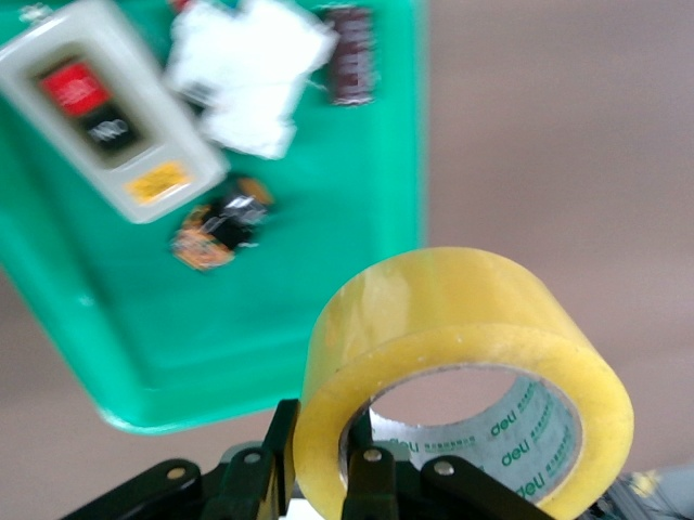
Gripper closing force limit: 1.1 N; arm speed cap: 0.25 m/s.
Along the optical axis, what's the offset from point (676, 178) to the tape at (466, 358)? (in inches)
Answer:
approximately -9.7 in
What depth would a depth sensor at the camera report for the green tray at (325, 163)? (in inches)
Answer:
approximately 11.1 in
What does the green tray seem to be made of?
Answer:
Smooth plastic
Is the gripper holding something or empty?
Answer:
Holding something
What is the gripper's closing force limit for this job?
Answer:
The gripper's closing force limit is 1.1 N.
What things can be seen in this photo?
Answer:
A roll of tape, a black gripper, and a green tray holding a pale case with a red and black panel, a white crumpled item, a dark brown packet and a small shiny wrapped item.
